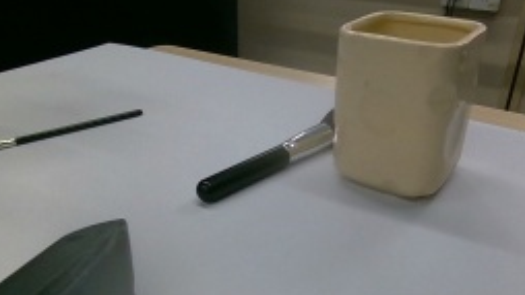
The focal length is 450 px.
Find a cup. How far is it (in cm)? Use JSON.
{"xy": [408, 54], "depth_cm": 26.3}
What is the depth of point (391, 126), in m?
0.29
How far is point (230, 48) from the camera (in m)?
1.46
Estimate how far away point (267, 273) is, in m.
0.26
